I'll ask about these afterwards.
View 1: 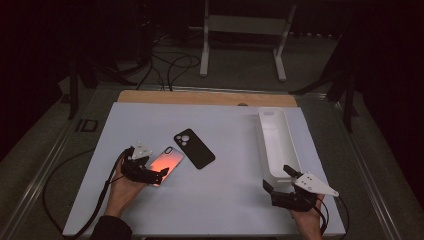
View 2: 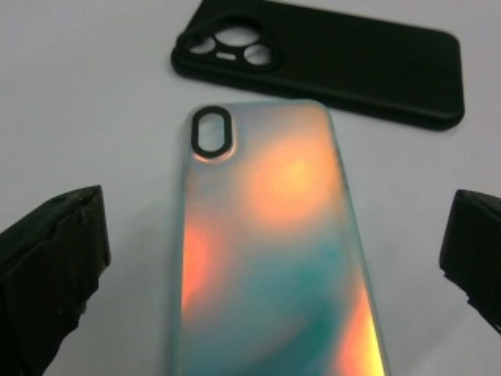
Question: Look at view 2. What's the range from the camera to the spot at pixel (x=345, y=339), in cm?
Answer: 12.1 centimeters

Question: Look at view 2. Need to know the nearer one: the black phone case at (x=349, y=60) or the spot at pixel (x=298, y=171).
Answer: the spot at pixel (x=298, y=171)

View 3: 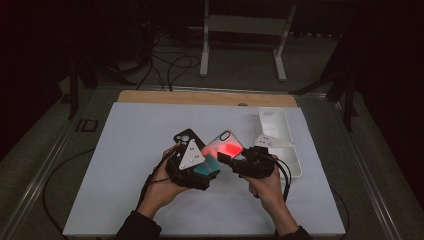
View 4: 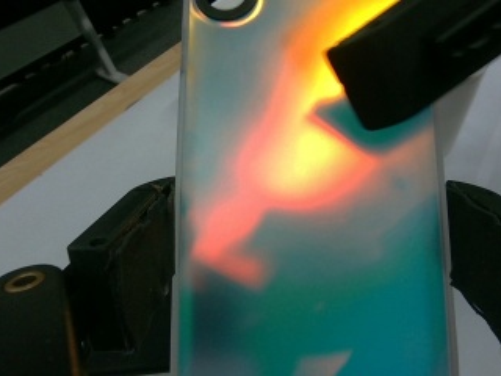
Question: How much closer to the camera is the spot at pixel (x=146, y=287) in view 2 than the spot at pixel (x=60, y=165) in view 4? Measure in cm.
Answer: 25.7 centimeters

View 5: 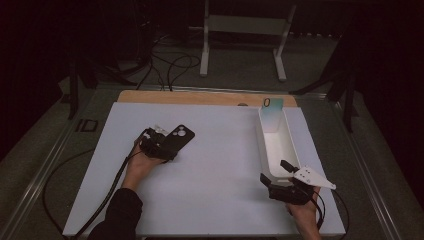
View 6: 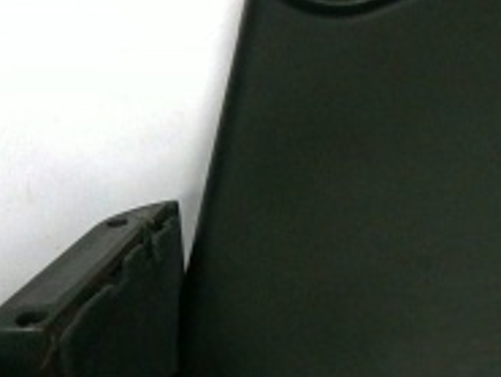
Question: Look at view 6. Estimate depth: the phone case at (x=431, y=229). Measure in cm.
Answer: 9.0 centimeters

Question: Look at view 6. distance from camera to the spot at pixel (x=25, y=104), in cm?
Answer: 12.3 centimeters

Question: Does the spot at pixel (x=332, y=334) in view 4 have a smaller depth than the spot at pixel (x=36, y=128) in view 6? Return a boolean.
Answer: true

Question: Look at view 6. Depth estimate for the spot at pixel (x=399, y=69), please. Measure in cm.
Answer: 10.0 centimeters

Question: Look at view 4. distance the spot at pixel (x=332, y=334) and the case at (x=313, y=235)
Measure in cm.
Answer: 2.5 centimeters

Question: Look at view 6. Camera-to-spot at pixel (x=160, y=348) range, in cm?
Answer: 8.6 centimeters

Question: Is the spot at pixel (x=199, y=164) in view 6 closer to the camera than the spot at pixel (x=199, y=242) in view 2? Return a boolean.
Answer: true

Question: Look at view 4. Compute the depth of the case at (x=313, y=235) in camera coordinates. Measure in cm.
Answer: 8.4 centimeters

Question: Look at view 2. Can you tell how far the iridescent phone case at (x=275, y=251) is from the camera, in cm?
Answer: 13.6 centimeters

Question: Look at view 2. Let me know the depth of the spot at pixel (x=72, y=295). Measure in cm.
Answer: 7.3 centimeters

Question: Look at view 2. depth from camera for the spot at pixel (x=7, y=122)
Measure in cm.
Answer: 17.8 centimeters

